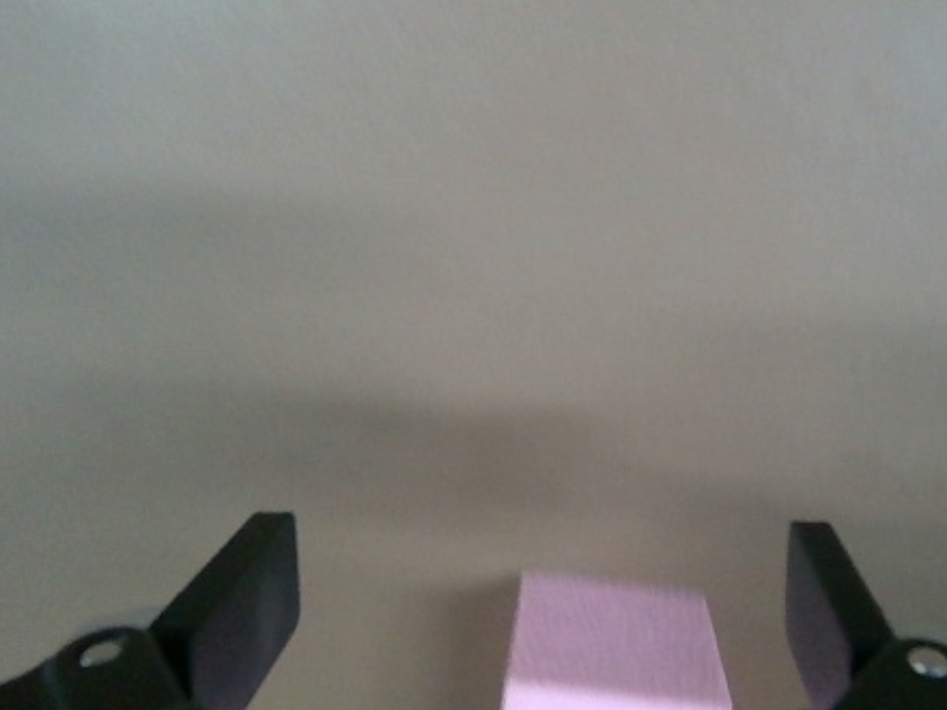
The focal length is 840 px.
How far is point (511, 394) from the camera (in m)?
0.26
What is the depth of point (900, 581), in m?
0.27
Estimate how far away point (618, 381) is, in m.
0.26
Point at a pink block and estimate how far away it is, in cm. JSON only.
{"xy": [614, 670], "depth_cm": 22.2}
